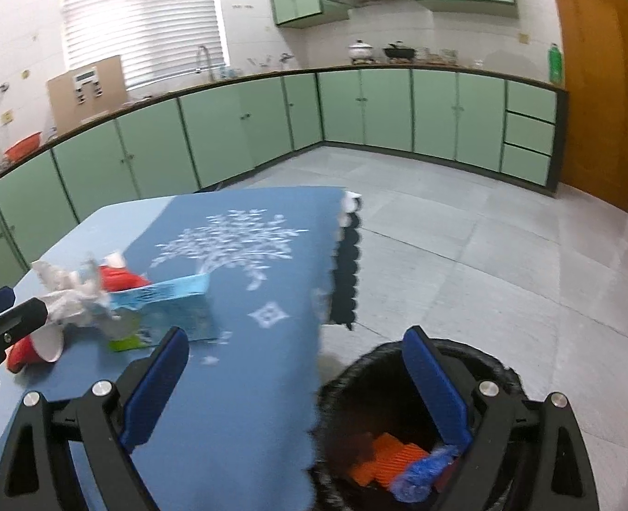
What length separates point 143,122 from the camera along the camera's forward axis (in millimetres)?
1358

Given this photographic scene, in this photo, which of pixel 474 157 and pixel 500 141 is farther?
pixel 474 157

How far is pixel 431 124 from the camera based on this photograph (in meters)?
1.834

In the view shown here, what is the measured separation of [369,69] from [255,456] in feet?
7.960

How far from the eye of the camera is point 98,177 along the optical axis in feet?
4.149

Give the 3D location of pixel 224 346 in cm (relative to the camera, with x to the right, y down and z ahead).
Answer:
(-7.4, 7.6, 22.1)

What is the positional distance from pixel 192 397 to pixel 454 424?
7.28 inches

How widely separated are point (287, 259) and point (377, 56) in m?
2.725

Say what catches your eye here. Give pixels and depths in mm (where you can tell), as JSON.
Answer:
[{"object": "light blue carton", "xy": [174, 307], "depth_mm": 213}, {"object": "black-lined trash bin", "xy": [499, 368], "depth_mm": 364}, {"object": "tipped red cup", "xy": [31, 349]}]

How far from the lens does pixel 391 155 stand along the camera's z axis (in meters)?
2.208

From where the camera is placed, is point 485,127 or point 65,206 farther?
point 485,127

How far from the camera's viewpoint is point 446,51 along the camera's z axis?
1509 mm

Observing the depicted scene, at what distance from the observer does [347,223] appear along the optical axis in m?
0.446

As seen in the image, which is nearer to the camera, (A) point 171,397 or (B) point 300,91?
(A) point 171,397

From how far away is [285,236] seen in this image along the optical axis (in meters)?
0.351

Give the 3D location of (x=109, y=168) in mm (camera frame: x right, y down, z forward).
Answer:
(-1197, -517, 1297)

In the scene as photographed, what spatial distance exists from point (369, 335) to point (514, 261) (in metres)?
0.747

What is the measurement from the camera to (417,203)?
1.482 metres
